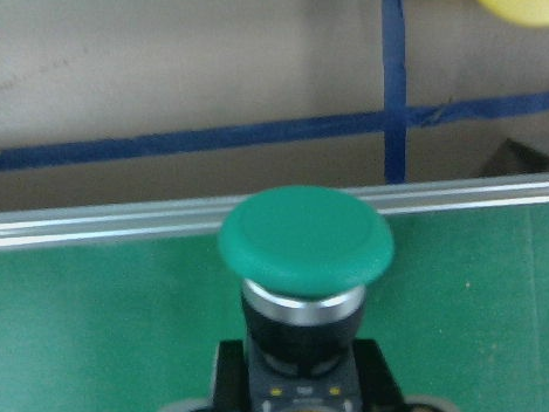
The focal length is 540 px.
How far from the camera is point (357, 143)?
0.247m

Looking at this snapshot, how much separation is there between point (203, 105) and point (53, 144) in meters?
0.066

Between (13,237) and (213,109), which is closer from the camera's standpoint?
(13,237)

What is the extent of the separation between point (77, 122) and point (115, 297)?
85 mm

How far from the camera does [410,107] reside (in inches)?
9.58

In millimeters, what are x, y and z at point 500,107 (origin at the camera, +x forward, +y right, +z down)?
(249, 102, -45)

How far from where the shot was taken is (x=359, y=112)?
0.241m

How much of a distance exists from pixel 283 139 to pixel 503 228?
98 millimetres

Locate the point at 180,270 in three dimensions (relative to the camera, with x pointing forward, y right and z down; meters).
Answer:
(0.182, -0.031, 0.022)

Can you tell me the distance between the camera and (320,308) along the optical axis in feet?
0.411

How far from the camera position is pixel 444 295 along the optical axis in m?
0.198

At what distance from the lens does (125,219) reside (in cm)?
18.4

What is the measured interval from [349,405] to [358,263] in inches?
1.38

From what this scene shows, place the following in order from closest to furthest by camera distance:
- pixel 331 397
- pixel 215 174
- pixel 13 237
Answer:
pixel 331 397
pixel 13 237
pixel 215 174

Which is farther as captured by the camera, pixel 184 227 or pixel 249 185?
pixel 249 185

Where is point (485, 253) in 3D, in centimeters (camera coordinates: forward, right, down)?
(19.3, 7.3, 1.6)

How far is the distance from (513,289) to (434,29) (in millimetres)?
111

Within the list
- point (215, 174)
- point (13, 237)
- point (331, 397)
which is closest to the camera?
point (331, 397)

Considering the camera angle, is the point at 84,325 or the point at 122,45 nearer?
the point at 84,325

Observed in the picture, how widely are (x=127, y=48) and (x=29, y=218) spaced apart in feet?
0.262

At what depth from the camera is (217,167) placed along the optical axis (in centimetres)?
24.3

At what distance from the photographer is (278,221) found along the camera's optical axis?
13.3 centimetres

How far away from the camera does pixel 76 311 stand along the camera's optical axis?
0.602ft
